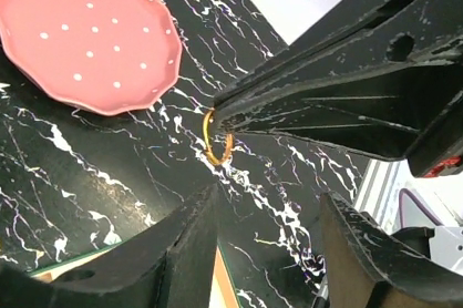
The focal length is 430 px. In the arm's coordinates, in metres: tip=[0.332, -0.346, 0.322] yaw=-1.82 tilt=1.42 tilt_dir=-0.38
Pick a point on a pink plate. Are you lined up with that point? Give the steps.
Pink plate: pixel (83, 26)
Going straight down, the gripper lands at: (30, 298)
Offset right in the image ~ -0.023 m, ignoring height (the point only appears right of the landing spot because of the viewpoint)
Offset up in the image ~ 0.274 m
Image right, in the arm's axes = (cos(yaw), sin(yaw)) = (cos(-1.82), sin(-1.82)) = (-0.247, -0.969)
Image up, in the arm's axes = (-sin(yaw), cos(yaw)) = (0.969, -0.247)
Move = offset right * image right + offset up * image up = -0.023 * (-0.247, -0.969) + 0.274 * (0.969, -0.247) = (0.271, -0.045) m
Goal = tip + move = (0.332, -0.346) + (0.271, -0.045) = (0.603, -0.391) m
Distance to move = sqrt(0.271**2 + (-0.045)**2) = 0.275 m
Lined up (within 0.02 m)? 0.275 >= 0.02, so no
